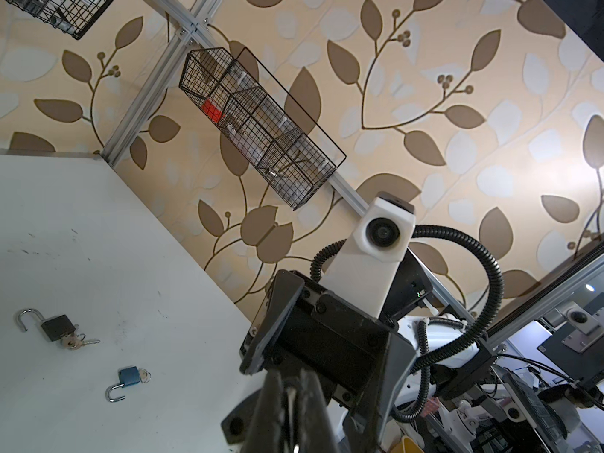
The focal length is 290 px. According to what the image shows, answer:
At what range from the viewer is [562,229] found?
653 millimetres

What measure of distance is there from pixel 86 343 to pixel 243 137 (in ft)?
1.49

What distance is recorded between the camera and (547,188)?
0.65 meters

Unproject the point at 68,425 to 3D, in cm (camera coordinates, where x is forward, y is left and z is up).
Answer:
(35.1, 29.4, -23.5)

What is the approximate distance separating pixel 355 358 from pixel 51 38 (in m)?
0.71

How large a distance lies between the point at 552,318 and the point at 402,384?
723 millimetres

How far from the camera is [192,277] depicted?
2.311ft

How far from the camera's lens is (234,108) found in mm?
667

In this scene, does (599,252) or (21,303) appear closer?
(21,303)

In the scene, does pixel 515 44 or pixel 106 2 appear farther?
pixel 515 44

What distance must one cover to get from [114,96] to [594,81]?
106.6 centimetres

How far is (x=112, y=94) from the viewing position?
68.8 centimetres

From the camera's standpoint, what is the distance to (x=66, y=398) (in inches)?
14.39

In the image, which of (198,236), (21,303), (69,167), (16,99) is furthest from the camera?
(198,236)

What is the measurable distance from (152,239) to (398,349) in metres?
0.67

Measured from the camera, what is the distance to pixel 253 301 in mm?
827

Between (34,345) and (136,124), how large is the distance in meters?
0.59

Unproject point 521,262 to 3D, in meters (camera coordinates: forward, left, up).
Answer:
(0.681, -0.511, -0.079)

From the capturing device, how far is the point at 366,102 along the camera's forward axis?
2.245ft

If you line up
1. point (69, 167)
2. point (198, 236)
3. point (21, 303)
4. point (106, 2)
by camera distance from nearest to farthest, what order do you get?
1. point (106, 2)
2. point (21, 303)
3. point (69, 167)
4. point (198, 236)

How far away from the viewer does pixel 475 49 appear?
2.056 ft

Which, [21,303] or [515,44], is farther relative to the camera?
[515,44]

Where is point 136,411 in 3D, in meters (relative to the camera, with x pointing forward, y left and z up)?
(0.417, 0.247, -0.257)
